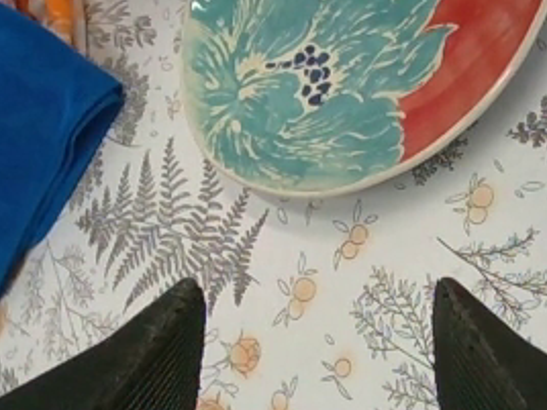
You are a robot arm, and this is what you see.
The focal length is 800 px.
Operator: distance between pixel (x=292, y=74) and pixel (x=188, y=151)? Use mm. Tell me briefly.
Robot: 86mm
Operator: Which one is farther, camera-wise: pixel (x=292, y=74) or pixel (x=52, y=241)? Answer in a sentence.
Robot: The farther one is pixel (x=52, y=241).
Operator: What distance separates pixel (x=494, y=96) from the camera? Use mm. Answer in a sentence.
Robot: It's about 299mm away.
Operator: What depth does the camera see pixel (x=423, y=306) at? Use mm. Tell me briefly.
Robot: 324mm or so.
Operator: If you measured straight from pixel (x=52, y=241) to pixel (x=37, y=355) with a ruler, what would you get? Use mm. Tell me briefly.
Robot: Estimated: 72mm.
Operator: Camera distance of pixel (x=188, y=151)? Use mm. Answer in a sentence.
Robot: The camera is 450mm from pixel (x=188, y=151).
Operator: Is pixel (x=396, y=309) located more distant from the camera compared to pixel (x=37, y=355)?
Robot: No
